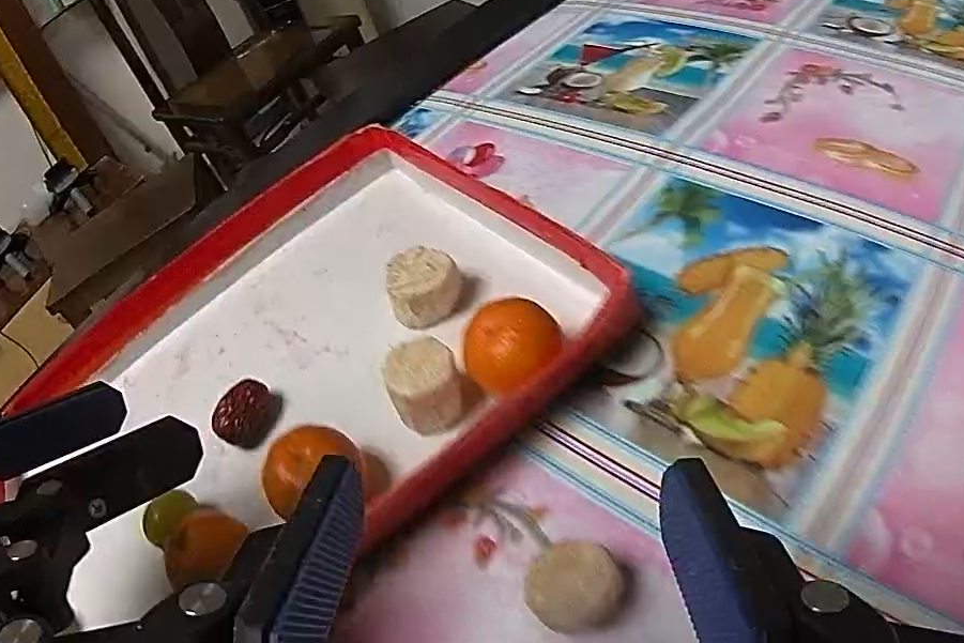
<question>State whether the orange at column 510, row 343 lies to the right or left of the tangerine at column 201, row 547 as seen in the image. Answer in JSON.</question>
<answer>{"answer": "right"}</answer>
<question>Is the orange at column 510, row 343 under 0.7 in wide? Answer in JSON.</question>
<answer>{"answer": false}</answer>
<question>In the image, to move the tangerine to the orange at column 510, row 343, is the direction down or up? Answer in JSON.</question>
<answer>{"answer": "up"}</answer>
